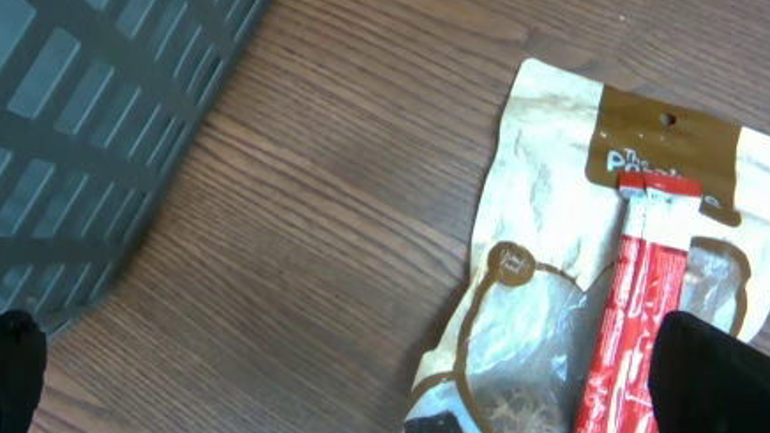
How far laterally do the gripper fingers have to travel to be aligned with the beige snack bag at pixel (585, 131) in centimetres? No need to be exact. Right 13 cm
how much further forward from the gripper tips to the beige snack bag
[centimetres] No need to be exact. 20 cm
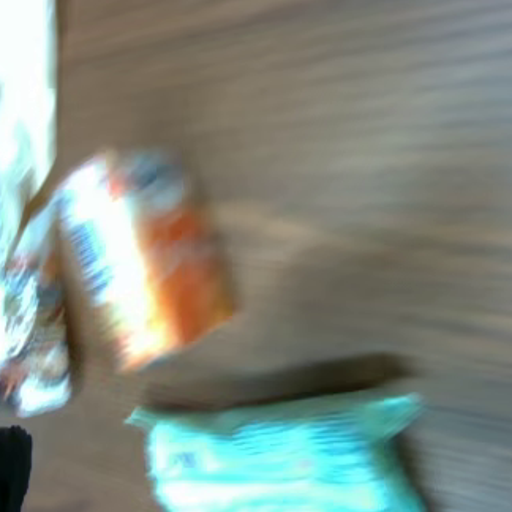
How far laterally do the gripper fingers have to travel to be aligned with the snack bag at pixel (136, 229) in centimetres? No need to be exact. Left 5 cm
how much further forward from the gripper tips to the snack bag at pixel (136, 229)
[centimetres] No need to be exact. 10 cm
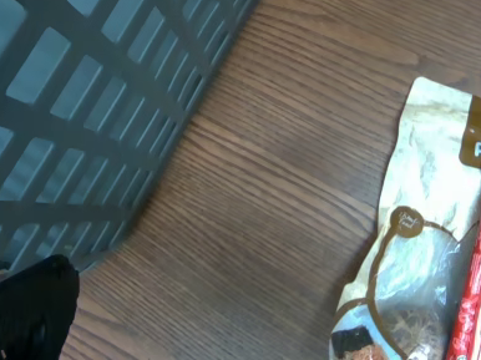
How far laterally do the gripper fingers have to travel to be aligned with the red stick packet in centimetres? No need to be exact. Right 11 cm
how much further forward from the gripper tips to the red stick packet
[centimetres] No need to be exact. 9 cm
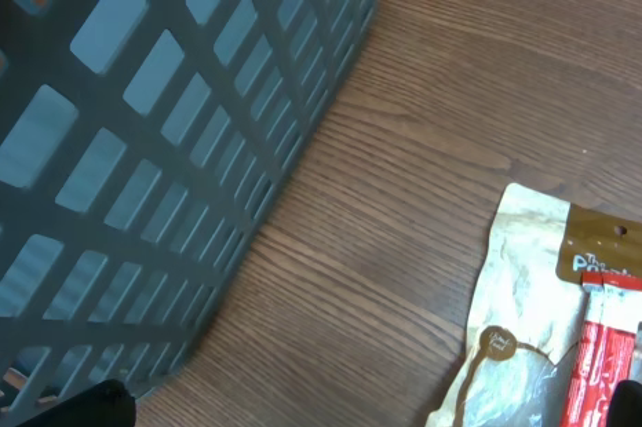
How far laterally do the gripper fingers have to travel to be aligned with the snack bag at pixel (558, 240) in centimetres? No need to be exact. Right 13 cm
how much further forward from the gripper tips to the snack bag at pixel (558, 240)
[centimetres] No need to be exact. 19 cm
